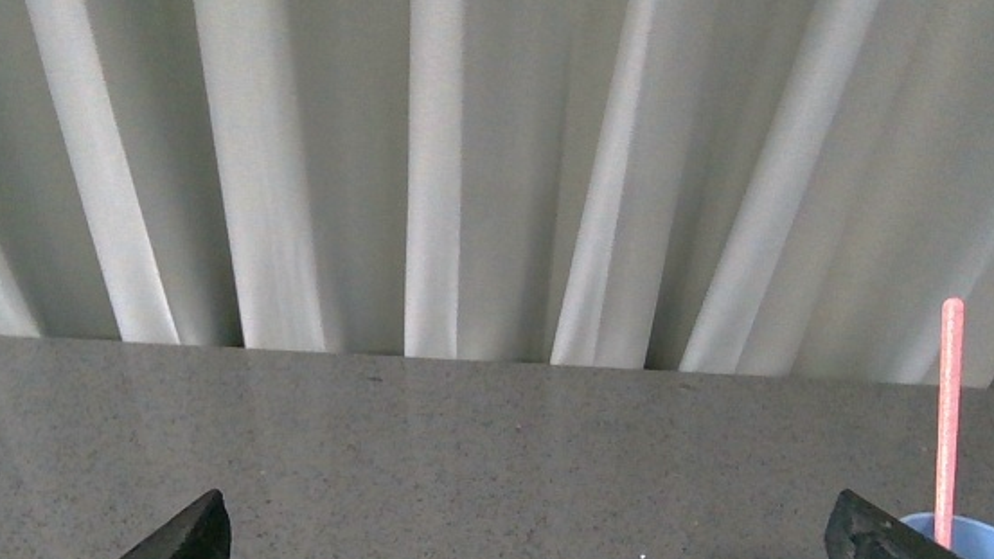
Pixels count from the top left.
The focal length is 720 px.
what's the forward distance to the blue cup near <991, 549> from the fingertips along the gripper's axis
Roughly is fine. 17 centimeters
Compute the x-y correction (gripper frame, no approach) needed to point the gripper at the blue cup near <991, 549>. Roughly is fine. 25 centimeters to the right, then 18 centimeters down
